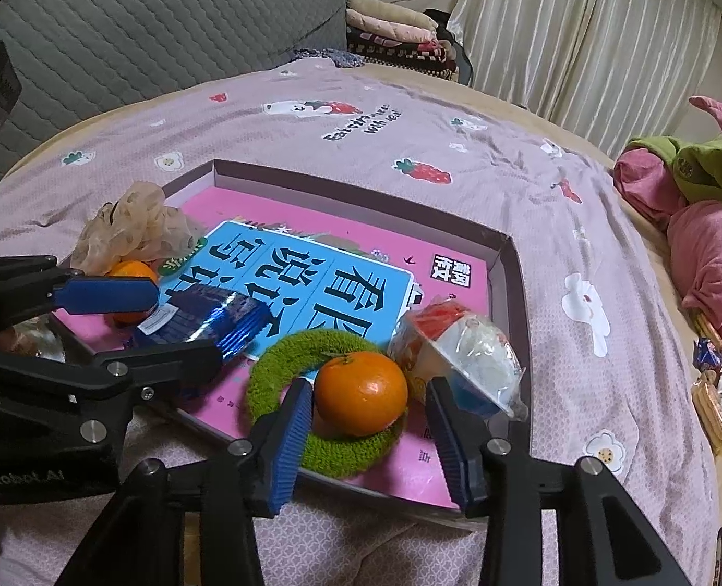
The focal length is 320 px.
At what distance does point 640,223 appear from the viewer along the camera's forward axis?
0.495 m

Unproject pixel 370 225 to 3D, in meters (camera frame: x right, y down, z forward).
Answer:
(0.008, -0.059, 0.276)

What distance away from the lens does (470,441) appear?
7.6cm

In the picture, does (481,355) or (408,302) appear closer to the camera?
(481,355)

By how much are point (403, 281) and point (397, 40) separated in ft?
5.828

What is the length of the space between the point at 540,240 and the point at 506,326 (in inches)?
7.14

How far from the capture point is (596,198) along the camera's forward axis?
1.513 feet

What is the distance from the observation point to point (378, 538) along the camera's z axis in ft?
0.358

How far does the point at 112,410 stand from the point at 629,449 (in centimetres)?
28.4

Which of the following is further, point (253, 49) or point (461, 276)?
point (253, 49)

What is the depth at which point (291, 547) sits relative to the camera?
0.102 m

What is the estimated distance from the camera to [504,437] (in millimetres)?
135

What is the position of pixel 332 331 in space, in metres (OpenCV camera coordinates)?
(-0.014, 0.019, 0.161)

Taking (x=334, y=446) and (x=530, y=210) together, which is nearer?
(x=334, y=446)

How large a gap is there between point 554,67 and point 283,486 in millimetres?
2791

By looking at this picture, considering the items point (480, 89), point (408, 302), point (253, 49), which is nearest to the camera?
point (408, 302)

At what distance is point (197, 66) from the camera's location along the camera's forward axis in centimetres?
67.6

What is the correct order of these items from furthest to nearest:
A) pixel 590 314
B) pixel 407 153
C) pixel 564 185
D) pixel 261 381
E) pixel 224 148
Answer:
pixel 564 185, pixel 407 153, pixel 224 148, pixel 590 314, pixel 261 381

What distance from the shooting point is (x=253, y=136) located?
1.287ft

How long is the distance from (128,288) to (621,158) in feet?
3.390

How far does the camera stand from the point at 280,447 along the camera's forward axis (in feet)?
0.251

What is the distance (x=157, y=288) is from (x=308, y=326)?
0.090 metres

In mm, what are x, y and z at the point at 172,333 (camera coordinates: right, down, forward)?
(-86, 18, 128)
